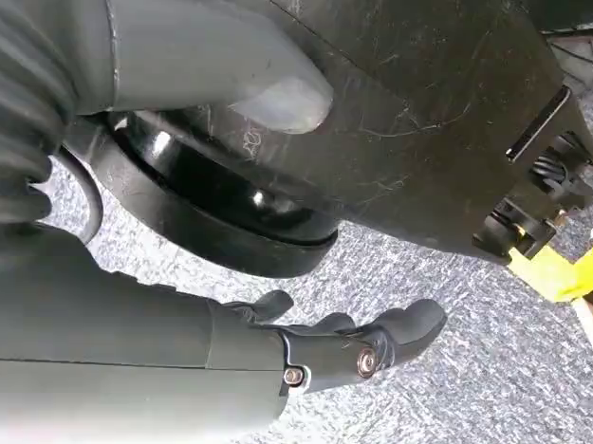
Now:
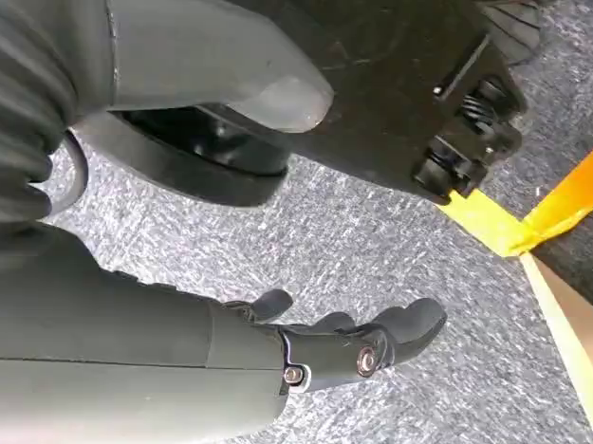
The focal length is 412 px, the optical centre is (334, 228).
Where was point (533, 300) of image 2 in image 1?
[587, 350]
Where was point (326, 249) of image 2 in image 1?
[363, 285]
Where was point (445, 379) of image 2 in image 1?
[487, 431]
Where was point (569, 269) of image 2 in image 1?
out of view
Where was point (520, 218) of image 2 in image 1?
[572, 261]
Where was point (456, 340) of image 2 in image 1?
[500, 388]
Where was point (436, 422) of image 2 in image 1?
out of view
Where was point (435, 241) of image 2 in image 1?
[478, 282]
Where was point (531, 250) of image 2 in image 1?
[585, 296]
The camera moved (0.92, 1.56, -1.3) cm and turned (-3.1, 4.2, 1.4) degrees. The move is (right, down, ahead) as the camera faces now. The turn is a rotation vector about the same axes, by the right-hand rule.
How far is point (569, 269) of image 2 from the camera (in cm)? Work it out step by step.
In image 1: out of view, so can't triangulate
Depth by eye ~ 41.8 cm
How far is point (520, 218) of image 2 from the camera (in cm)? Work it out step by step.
In image 1: (572, 261)
Lens distortion: small
With the camera's turn undone = (572, 261) rotated by (3.1, -4.2, -1.4) degrees = (533, 233)
Disparity in y = 233 - 218 = 15 px
Pixels from centre = 233 - 228 = 5 px
Depth = (focal length * move down - pixels from centre * move ahead) / disparity = (412 * 1.56 - 5 * (-1.3)) / 15 = (642.72 - (-6.5)) / 15 = 649.22 / 15 = 43.3 cm
